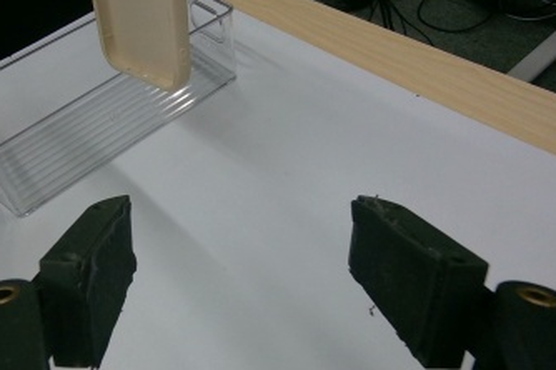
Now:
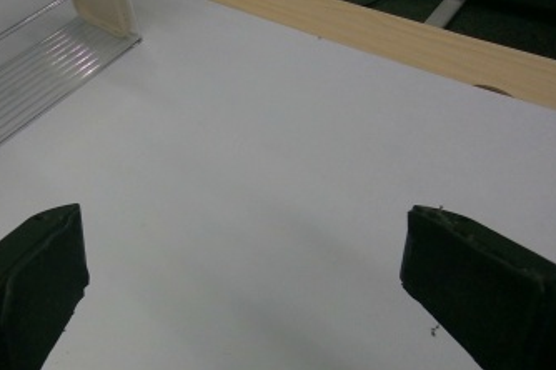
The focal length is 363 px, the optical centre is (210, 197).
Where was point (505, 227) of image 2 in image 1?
out of view
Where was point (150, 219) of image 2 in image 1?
[233, 262]
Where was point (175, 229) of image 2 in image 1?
[256, 277]
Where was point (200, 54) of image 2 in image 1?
[293, 98]
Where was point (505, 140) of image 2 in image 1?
out of view
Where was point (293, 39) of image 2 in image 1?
[390, 92]
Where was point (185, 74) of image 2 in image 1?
[276, 117]
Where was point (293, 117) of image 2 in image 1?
[383, 178]
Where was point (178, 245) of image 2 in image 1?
[258, 294]
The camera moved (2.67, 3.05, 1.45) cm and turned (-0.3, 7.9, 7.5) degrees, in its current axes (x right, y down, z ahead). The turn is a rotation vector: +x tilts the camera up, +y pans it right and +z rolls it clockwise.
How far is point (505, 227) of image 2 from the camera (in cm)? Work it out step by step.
In image 1: out of view, so can't triangulate
Estimated depth ≈ 21.6 cm
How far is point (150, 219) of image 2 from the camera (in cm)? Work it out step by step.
In image 1: (233, 262)
Lens distortion: small
With the camera's turn undone = (233, 262) rotated by (0.3, -7.9, -7.5) degrees = (191, 260)
Parallax in x = 191 - 150 = 41 px
Pixels from centre = 191 - 210 = -19 px
Depth = (focal length * move right - pixels from centre * move ahead) / parallax = (363 * 2.67 - (-19) * 1.45) / 41 = (969.21 - (-27.55)) / 41 = 996.76 / 41 = 24.3 cm
